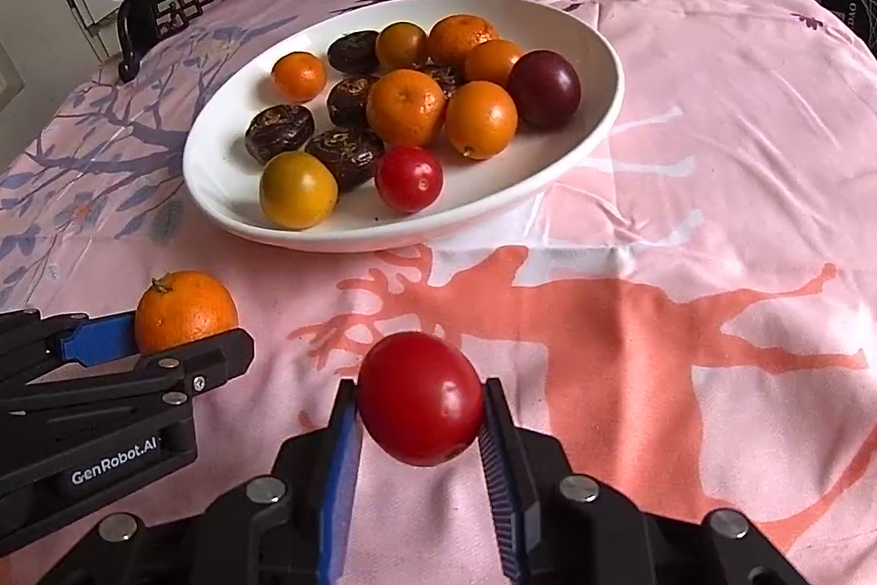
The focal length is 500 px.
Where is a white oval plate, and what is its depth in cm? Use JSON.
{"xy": [223, 174], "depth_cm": 27.2}
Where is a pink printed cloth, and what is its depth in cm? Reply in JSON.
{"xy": [764, 307], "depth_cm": 15.8}
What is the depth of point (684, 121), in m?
0.245
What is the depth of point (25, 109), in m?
1.024
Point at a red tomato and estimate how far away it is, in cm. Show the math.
Position in the image: (419, 392)
Edge pixels: (420, 332), (420, 465)
Size in pixels = 465 - 332 = 133 px
Actual size: about 3.0 cm
Depth = focal length * actual size / size in pixels = 500 * 3.0 / 133 = 11.3 cm
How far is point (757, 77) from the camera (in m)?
0.258
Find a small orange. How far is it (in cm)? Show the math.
Position in the image: (482, 111)
Edge pixels: (454, 94), (506, 146)
Size in pixels = sqrt((506 - 454)^2 + (146 - 94)^2) = 74 px
Actual size: about 3.6 cm
Depth = focal length * actual size / size in pixels = 500 * 3.6 / 74 = 24.3 cm
